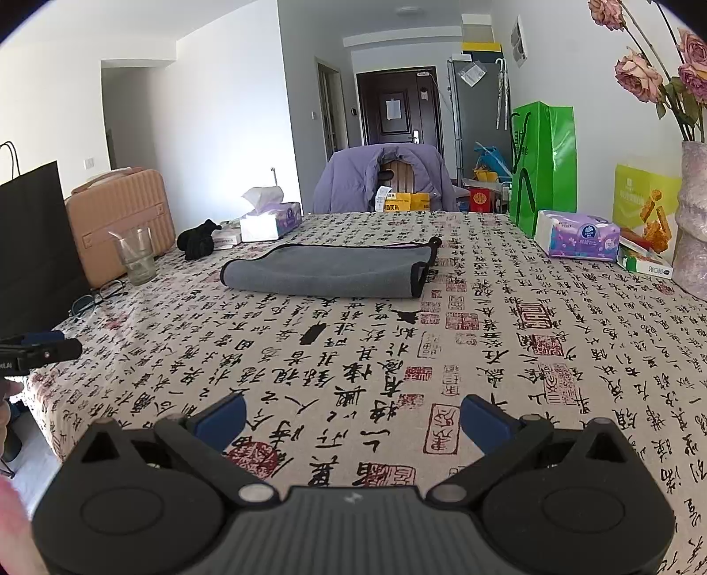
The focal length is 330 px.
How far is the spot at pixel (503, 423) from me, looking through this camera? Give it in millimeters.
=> ~90 mm
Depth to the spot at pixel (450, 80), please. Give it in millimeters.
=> ~2400 mm
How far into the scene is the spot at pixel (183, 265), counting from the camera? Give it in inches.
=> ~25.6 in
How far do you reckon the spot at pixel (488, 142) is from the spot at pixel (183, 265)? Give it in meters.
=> ~3.023 m
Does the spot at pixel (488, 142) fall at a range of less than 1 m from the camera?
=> No
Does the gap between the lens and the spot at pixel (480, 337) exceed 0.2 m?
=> Yes
